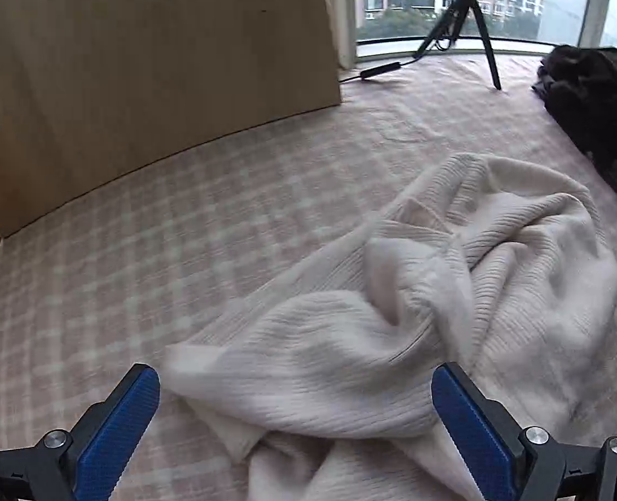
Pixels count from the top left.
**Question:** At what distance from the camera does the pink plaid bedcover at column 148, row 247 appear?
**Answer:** The depth is 12.6 in.

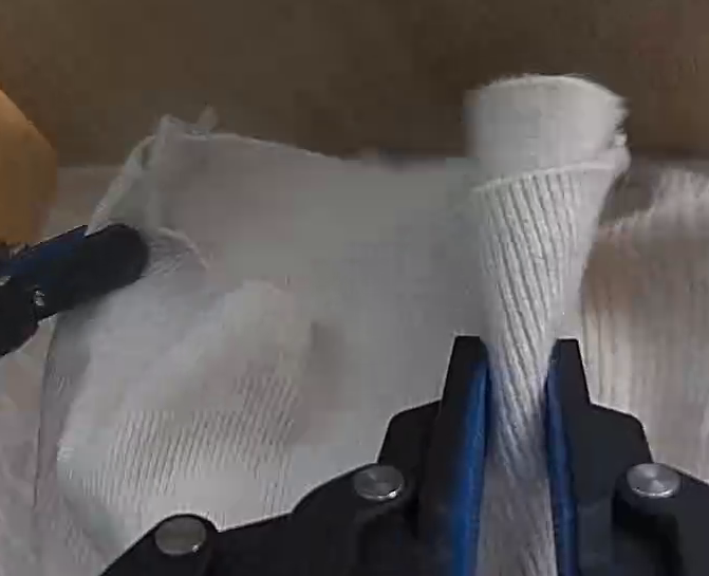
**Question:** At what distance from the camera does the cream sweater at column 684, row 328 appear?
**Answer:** The depth is 5.4 in.

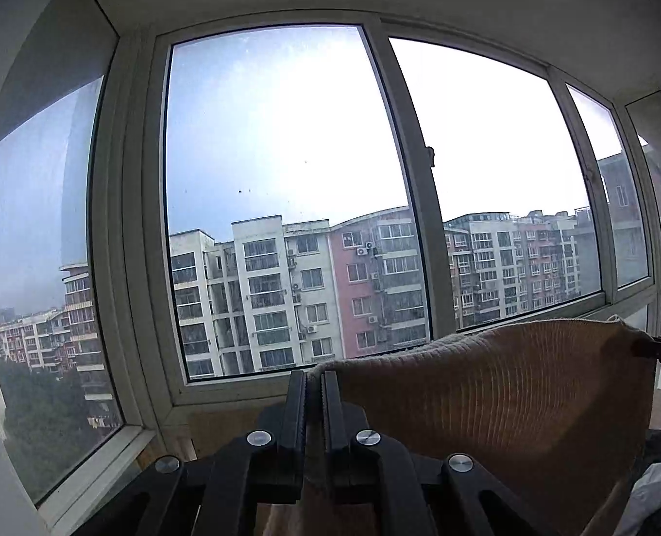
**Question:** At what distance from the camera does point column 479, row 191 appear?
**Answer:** The depth is 26.1 in.

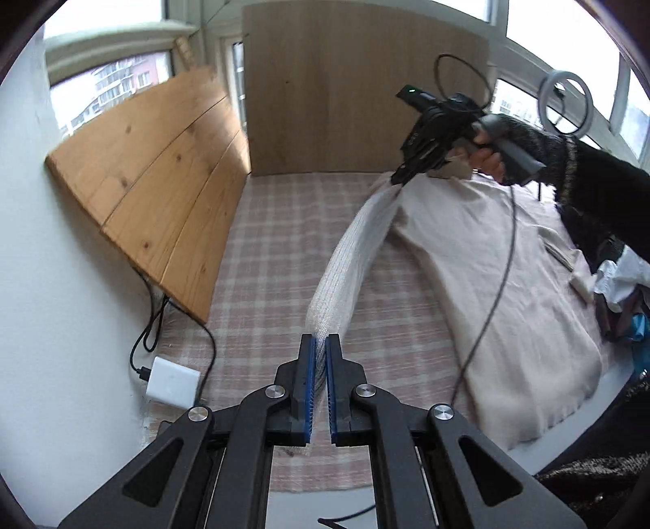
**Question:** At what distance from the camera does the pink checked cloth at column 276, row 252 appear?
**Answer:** The depth is 13.8 in.

